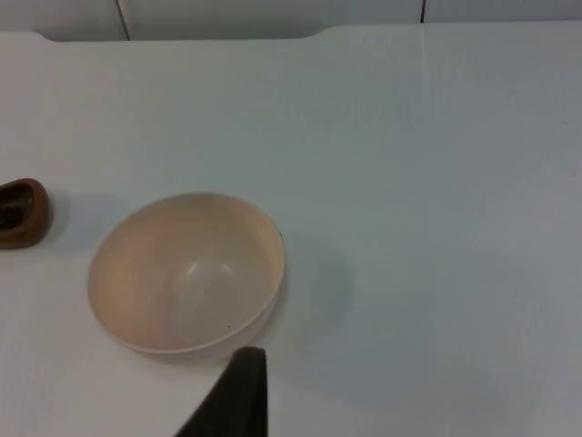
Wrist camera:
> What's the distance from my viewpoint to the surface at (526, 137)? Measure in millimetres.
Around 564 millimetres.
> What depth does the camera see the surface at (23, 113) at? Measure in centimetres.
Around 65.1 centimetres.
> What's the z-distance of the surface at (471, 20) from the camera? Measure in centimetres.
Around 71.2 centimetres.
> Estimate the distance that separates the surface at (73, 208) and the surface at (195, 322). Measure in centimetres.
Around 19.3 centimetres.
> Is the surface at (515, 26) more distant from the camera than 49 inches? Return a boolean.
False
